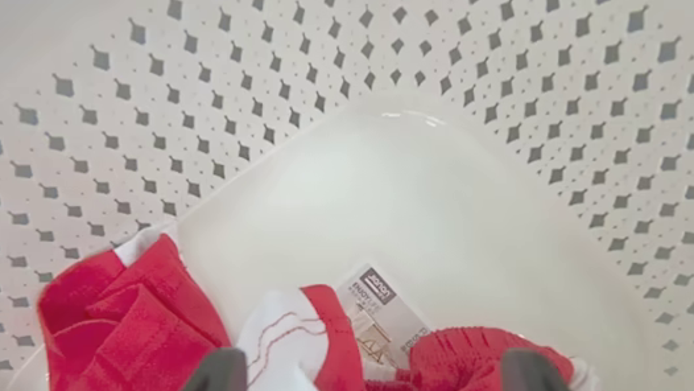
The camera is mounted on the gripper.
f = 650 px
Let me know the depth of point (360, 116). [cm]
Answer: I'd estimate 27.6cm.
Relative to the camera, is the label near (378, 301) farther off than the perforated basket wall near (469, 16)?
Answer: Yes.
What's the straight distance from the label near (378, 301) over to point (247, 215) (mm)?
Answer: It comes to 65mm.
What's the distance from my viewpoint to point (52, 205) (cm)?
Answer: Around 22.5cm.
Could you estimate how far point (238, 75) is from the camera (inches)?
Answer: 9.3in.
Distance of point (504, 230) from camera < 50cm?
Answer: Yes.
